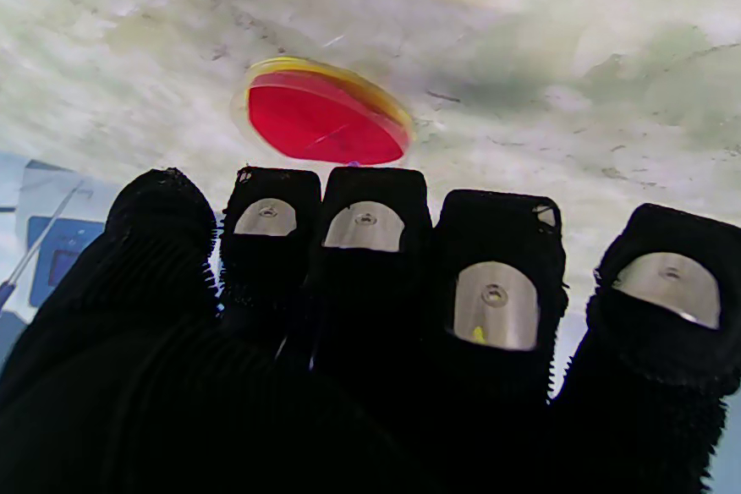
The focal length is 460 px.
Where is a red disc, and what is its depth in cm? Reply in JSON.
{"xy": [319, 127], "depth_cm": 21.0}
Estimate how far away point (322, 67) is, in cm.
18.8
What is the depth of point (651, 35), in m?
0.13
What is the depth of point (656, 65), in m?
0.14
